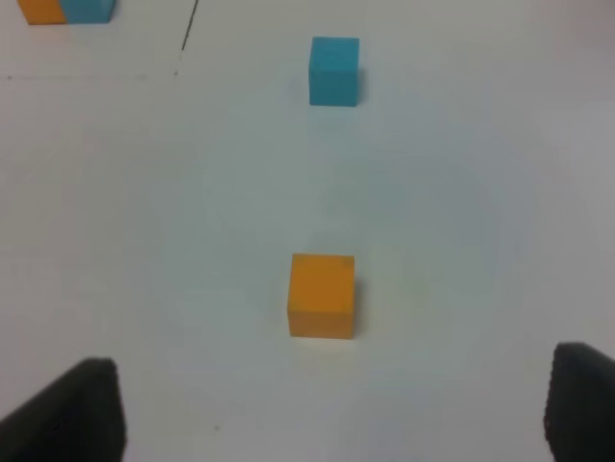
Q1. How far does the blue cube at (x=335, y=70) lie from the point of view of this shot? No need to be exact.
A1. 48 cm

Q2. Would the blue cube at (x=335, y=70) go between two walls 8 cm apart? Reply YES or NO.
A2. YES

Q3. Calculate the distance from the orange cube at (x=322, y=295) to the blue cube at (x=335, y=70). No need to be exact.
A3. 21 cm

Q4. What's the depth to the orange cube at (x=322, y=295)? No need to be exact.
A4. 36 cm

